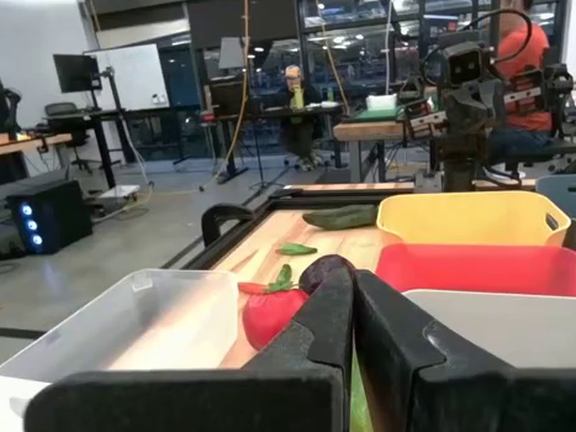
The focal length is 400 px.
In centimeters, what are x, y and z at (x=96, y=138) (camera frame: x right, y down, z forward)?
(-198.6, -80.3, 429.2)

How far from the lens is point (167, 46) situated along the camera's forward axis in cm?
464.2

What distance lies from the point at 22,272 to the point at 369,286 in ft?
11.910

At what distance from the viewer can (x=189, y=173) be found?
5429mm

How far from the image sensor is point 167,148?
5251 mm

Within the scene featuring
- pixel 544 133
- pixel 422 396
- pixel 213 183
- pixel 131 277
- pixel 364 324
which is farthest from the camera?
pixel 213 183

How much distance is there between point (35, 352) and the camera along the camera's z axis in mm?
337

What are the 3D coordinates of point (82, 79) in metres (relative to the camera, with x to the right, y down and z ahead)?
(-1.760, -1.168, 3.534)

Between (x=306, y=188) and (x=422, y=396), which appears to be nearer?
(x=422, y=396)

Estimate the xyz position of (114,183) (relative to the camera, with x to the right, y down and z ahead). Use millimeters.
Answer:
(-1969, -370, 4669)

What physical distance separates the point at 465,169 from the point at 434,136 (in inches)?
6.20

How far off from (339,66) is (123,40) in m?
2.526

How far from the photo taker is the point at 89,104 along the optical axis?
13.678ft

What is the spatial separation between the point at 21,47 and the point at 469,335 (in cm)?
513.9

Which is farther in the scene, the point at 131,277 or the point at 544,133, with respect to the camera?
the point at 544,133

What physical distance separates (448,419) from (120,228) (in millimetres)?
4118

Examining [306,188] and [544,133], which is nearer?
[306,188]

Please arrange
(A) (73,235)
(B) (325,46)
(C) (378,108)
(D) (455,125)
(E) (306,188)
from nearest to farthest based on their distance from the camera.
(D) (455,125)
(E) (306,188)
(C) (378,108)
(A) (73,235)
(B) (325,46)

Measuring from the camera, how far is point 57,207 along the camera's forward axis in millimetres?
3376

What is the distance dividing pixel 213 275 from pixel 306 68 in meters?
4.240

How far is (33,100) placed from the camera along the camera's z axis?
4.266 meters

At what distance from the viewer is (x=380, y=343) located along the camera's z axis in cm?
7.5

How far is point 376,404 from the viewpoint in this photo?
0.080 metres
